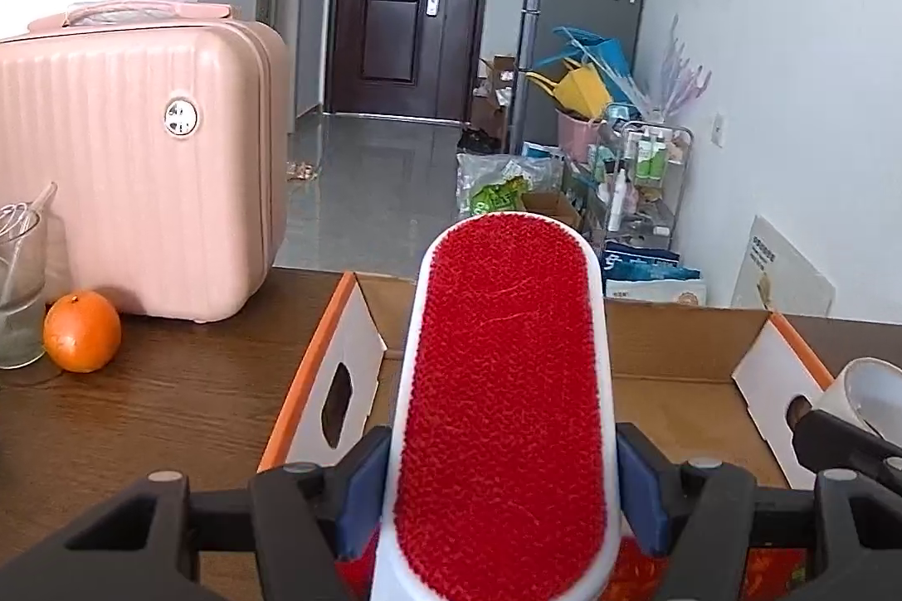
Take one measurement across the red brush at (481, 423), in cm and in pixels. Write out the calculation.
Real span: about 5.1 cm
Edges: (394, 412), (616, 441)
Span in the image = sqrt((616 - 394)^2 + (441 - 412)^2) = 224 px
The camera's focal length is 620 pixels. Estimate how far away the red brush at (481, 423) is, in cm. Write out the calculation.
Distance = focal length * real span / span in the image = 620 * 5.1 / 224 = 14.1 cm
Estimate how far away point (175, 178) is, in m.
0.40
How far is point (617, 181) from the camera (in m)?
2.02
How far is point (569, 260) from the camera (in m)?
0.18
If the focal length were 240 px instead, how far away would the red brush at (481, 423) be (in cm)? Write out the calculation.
Distance = focal length * real span / span in the image = 240 * 5.1 / 224 = 5.5 cm
